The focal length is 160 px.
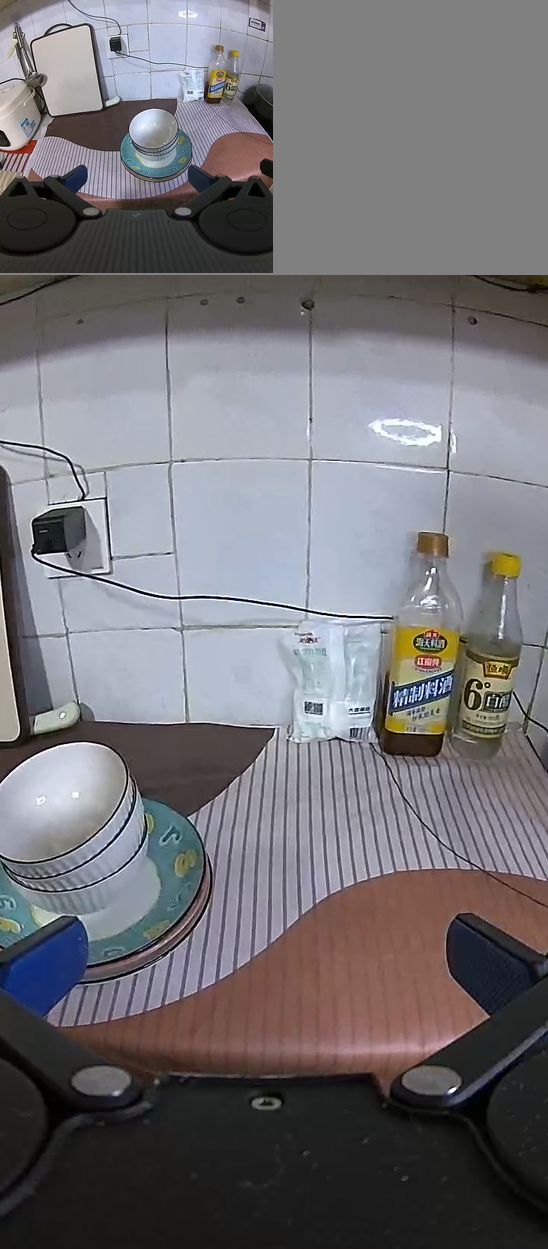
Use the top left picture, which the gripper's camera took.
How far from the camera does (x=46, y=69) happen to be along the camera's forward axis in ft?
1.713

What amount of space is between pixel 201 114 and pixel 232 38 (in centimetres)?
39.1

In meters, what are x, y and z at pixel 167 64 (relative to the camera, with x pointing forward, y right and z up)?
(0.586, 0.129, 0.295)

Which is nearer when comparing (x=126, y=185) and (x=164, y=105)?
(x=126, y=185)

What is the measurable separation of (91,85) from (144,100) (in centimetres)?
24.1

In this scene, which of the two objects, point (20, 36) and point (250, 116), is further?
point (250, 116)

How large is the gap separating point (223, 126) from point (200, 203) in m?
0.561

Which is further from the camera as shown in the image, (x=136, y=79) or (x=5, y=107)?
(x=136, y=79)

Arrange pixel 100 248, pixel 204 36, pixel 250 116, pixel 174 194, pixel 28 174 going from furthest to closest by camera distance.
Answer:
pixel 250 116 > pixel 204 36 > pixel 28 174 > pixel 174 194 > pixel 100 248

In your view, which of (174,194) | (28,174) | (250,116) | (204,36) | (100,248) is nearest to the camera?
(100,248)

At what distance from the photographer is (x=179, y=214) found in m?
0.059

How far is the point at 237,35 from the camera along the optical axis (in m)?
0.476

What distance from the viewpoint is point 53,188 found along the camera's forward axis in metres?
0.078

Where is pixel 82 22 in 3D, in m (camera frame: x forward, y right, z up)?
(0.437, -0.200, 0.416)

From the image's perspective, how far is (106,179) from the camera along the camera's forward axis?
423mm

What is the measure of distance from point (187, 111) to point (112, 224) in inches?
24.14

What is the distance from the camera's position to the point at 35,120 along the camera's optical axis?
1.878 ft

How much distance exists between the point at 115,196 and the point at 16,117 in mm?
450

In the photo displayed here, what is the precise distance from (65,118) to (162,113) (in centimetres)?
44.8

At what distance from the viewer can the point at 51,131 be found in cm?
58.4

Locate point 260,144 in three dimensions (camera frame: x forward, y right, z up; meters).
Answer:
(0.456, 0.469, -0.033)

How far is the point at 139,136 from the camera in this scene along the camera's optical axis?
1.239 feet

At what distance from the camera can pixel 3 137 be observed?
0.438 meters
